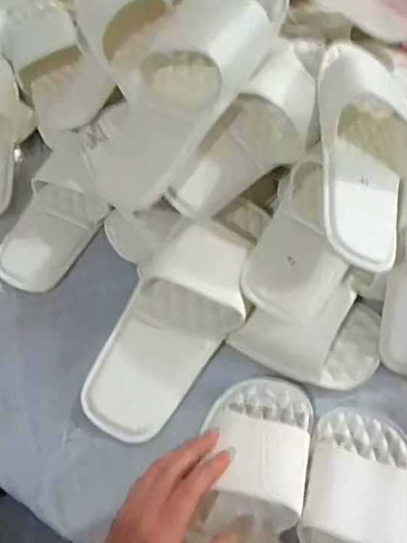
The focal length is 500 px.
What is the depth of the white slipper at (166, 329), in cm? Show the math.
Edge pixels: (240, 235), (93, 424)
Real size parallel to the image plane ≈ 24.0 cm
Apparent size = √((240 - 93)² + (424 - 235)²) = 239 px
Distance from the camera = focal length · real size / apparent size = 500 · 24.0 / 239 = 50.2 cm
